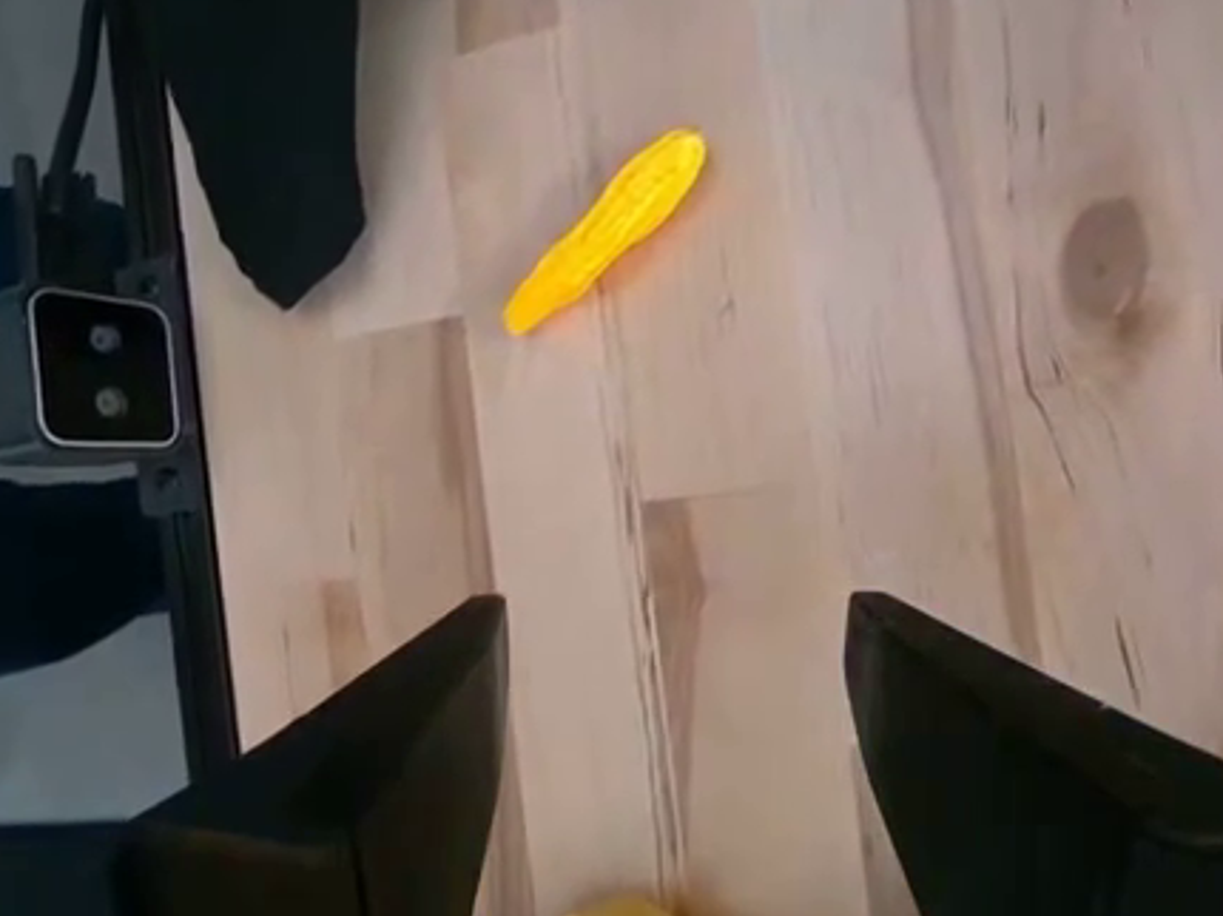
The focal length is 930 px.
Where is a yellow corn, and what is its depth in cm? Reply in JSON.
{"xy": [644, 197], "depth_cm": 22.0}
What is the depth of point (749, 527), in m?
0.22
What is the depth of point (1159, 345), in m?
0.19
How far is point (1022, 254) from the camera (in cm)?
20.2
